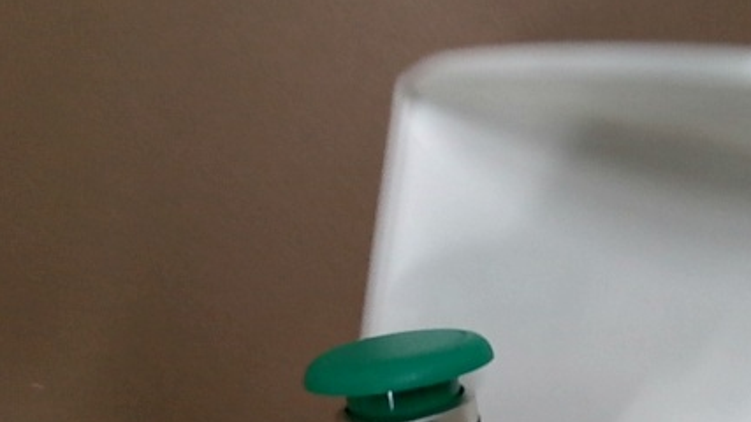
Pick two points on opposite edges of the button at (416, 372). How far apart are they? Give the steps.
Physical span ≈ 3.5 cm
Edge pixels: (319, 393), (491, 357)
Span in pixels = √((491 - 319)² + (393 - 357)²) = 176 px
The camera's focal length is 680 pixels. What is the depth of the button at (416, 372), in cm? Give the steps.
Depth = focal length · physical span / span in pixels = 680 · 3.5 / 176 = 13.5 cm
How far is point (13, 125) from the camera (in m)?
0.25
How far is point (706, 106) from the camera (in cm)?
24.7
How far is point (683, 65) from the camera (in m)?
0.24
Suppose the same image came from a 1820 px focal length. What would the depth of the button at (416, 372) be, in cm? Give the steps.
Depth = focal length · physical span / span in pixels = 1820 · 3.5 / 176 = 36.2 cm
